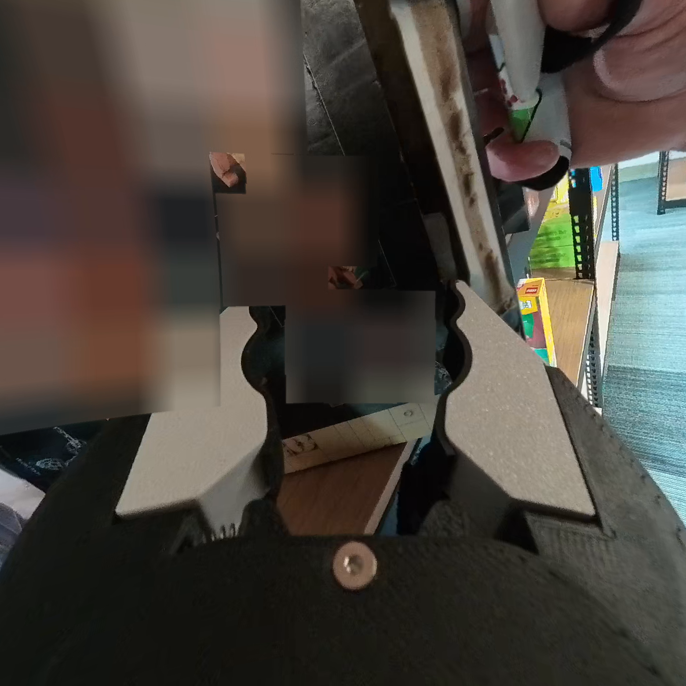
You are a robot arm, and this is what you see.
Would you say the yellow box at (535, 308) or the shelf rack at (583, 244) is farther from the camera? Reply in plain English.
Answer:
As for the yellow box at (535, 308) and the shelf rack at (583, 244), the farther away is the shelf rack.
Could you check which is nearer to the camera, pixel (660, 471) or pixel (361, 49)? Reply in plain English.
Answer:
Comparing how far pixel (660, 471) and pixel (361, 49) are from the camera, the nearer is pixel (361, 49).
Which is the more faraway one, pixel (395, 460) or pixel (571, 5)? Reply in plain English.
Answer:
Seen from the camera, of pixel (395, 460) and pixel (571, 5) the further one is pixel (395, 460).
